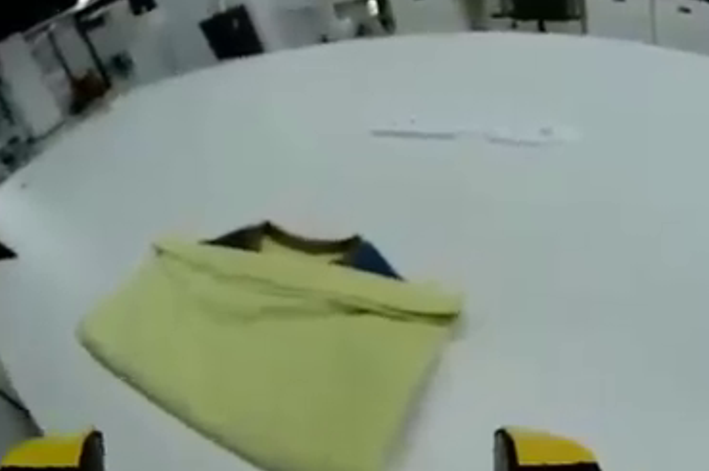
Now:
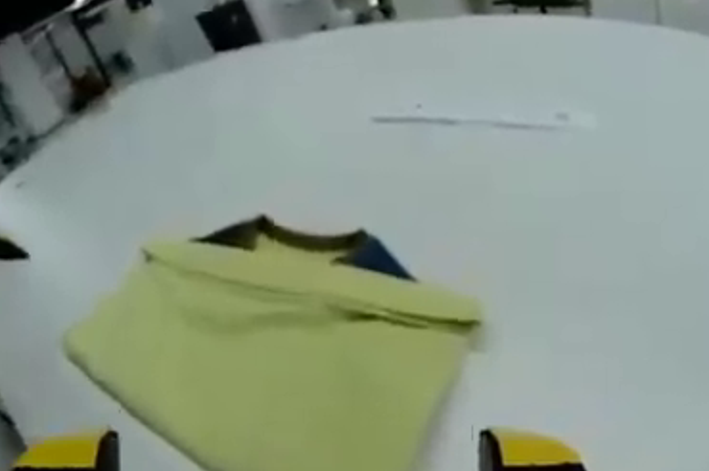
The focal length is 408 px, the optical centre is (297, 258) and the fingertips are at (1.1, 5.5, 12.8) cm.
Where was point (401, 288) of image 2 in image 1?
[391, 286]
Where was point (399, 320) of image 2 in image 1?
[389, 314]
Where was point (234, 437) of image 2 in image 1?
[240, 414]
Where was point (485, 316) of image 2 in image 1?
[465, 308]
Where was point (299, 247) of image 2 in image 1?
[301, 250]
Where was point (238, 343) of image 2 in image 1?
[245, 332]
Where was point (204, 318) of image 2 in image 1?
[213, 310]
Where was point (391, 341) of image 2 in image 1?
[382, 332]
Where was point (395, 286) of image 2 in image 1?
[386, 284]
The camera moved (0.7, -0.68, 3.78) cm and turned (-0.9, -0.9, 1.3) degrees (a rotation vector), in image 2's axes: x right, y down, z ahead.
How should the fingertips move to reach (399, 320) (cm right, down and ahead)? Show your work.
Match in image 1: (389, 314)
Lens distortion: too large to triangulate
Estimated depth ~ 26.9 cm
Right of the camera ~ 6.9 cm
Down from the camera ~ 4.2 cm
From the fingertips = (right, down, depth) - fingertips = (6.9, 4.2, 26.9) - (1.1, 5.5, 12.8) = (5.8, -1.3, 14.1) cm
Between the fingers? no
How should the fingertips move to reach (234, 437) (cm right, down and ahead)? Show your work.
Match in image 1: (240, 414)
Lens distortion: too large to triangulate
Estimated depth ~ 25.6 cm
Right of the camera ~ -4.3 cm
Down from the camera ~ 12.2 cm
From the fingertips = (right, down, depth) - fingertips = (-4.3, 12.2, 25.6) - (1.1, 5.5, 12.8) = (-5.4, 6.7, 12.8) cm
Between the fingers? no
